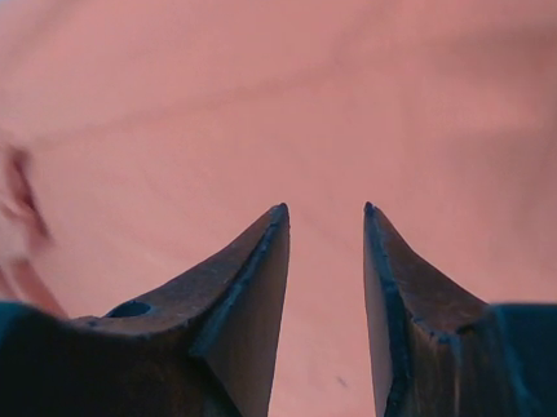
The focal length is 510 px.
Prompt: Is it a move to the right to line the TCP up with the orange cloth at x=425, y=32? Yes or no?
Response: yes

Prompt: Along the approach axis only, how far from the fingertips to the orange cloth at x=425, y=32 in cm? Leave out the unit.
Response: 7.9

